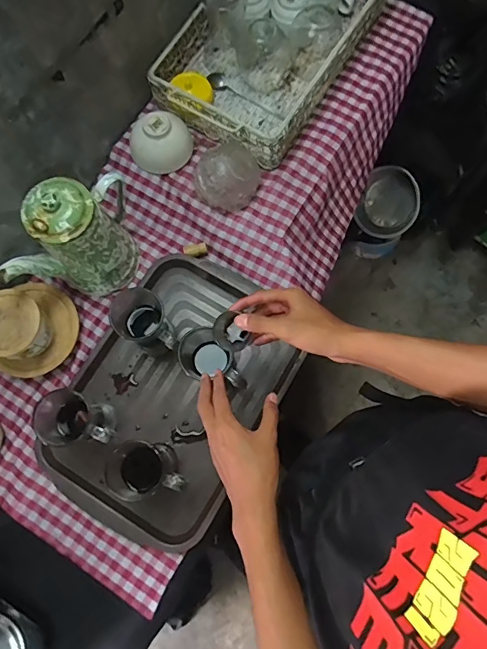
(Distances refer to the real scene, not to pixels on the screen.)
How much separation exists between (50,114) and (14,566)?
26.34 inches

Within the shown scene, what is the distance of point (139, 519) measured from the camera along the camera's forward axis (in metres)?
0.682

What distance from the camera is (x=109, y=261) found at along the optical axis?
69.2 cm

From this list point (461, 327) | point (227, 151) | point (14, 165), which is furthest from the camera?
point (461, 327)

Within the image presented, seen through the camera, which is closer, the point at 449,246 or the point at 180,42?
the point at 180,42

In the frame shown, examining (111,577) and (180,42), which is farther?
(180,42)

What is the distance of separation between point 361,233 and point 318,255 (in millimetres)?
601

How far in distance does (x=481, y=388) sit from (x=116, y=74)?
0.697 m

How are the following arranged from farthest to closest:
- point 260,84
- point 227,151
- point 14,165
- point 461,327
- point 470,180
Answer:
point 461,327, point 470,180, point 260,84, point 227,151, point 14,165

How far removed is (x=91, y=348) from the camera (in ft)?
2.458

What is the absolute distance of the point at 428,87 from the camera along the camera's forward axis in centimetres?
100.4

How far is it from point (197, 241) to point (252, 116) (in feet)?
0.820

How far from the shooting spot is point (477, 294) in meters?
1.513

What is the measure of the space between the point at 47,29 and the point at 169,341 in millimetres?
428

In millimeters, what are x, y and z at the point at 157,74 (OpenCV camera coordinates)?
(-149, -431, 762)

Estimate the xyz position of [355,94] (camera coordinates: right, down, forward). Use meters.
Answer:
(0.203, -0.419, 0.806)

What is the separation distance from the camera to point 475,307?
151.4 cm

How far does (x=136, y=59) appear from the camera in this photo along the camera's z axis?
0.734 meters

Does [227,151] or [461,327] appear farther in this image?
[461,327]

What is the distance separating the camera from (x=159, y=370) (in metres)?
0.747

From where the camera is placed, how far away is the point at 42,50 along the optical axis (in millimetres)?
561

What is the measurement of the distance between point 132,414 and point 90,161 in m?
0.443

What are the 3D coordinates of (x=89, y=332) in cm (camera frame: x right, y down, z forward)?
(-26.1, 1.3, 75.1)
